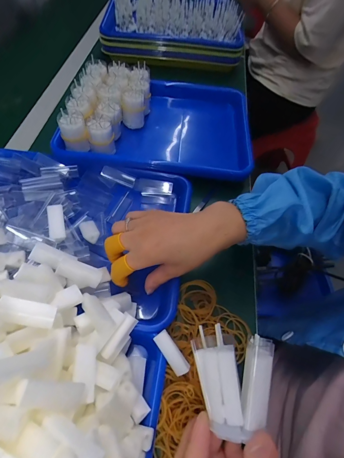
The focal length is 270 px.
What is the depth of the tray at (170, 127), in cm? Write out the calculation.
Edge pixels: (51, 138), (253, 161)
True size ~ 37.9 cm
Size in the image = sqrt((253 - 51)**2 + (161 - 138)**2) = 203 px
Distance from the camera = focal length * true size / size in the image = 270 * 37.9 / 203 = 50.4 cm
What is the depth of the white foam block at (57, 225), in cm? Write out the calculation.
Edge pixels: (54, 204), (58, 241)
True size ~ 4.5 cm
Size in the image = sqrt((58 - 54)**2 + (241 - 204)**2) = 37 px
Distance from the camera = focal length * true size / size in the image = 270 * 4.5 / 37 = 32.8 cm
